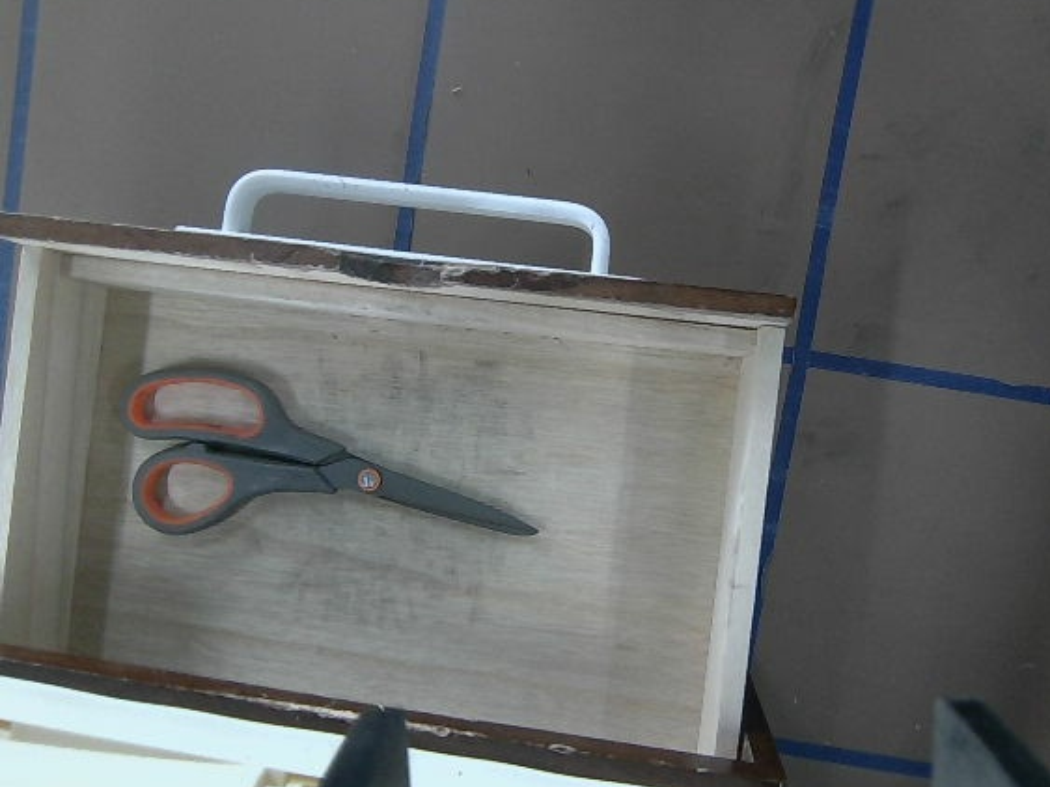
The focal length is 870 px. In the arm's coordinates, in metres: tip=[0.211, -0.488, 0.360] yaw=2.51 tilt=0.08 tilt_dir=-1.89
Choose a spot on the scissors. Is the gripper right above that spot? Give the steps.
Scissors: at (263, 455)
Going straight down, the gripper lands at: (644, 515)
Error right in the picture ≈ -0.176 m
Error up in the picture ≈ 0.032 m
Picture right, in the arm's axes = (cos(yaw), sin(yaw)) = (cos(2.51), sin(2.51)) = (-0.807, 0.590)
Picture up, in the arm's axes = (-sin(yaw), cos(yaw)) = (-0.590, -0.807)
Move = error right · picture right + error up · picture up = -0.176 · (-0.807, 0.590) + 0.032 · (-0.590, -0.807) = (0.123, -0.130) m
Target = tip + move = (0.211, -0.488) + (0.123, -0.130) = (0.334, -0.618) m
Distance to move = √(0.123² + (-0.130)²) = 0.179 m
Lined up (within 0.02 m)? 0.179 ≥ 0.02, so no
